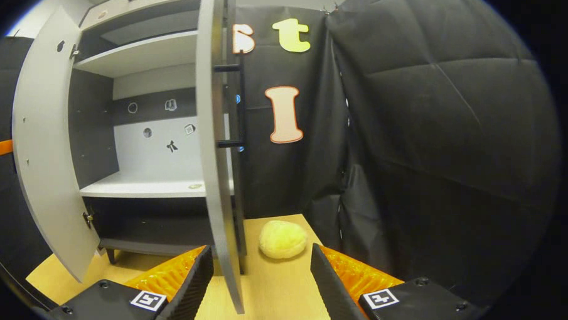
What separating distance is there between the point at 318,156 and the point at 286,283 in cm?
66.3

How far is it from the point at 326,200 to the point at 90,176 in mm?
1020

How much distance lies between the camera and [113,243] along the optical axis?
1.238 feet

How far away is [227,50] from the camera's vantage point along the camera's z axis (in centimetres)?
32.7

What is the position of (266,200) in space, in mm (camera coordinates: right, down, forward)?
(-83, 222, 955)

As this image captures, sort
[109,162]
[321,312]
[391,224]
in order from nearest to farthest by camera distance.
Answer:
[321,312] → [109,162] → [391,224]

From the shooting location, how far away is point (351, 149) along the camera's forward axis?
3.084ft

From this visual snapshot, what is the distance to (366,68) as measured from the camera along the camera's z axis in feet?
2.196

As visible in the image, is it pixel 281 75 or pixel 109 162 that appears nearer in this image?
pixel 109 162

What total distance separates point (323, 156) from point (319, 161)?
36 mm

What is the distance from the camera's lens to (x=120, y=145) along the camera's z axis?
0.531 m

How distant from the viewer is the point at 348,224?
0.922 meters

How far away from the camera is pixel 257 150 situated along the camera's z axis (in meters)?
0.893

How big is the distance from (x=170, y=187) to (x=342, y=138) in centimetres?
77.6

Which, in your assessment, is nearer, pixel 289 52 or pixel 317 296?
pixel 317 296

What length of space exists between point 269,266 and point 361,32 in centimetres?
103.4

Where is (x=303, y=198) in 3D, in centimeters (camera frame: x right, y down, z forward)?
(10.2, 22.1, 100.3)

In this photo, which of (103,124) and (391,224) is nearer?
(103,124)

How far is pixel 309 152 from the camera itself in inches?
37.77

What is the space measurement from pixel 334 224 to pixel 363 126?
0.569m

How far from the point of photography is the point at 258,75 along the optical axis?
0.825 m

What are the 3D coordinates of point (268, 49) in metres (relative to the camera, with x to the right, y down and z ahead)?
(-0.055, -0.585, 0.810)

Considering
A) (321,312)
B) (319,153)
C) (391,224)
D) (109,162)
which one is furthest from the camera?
(319,153)
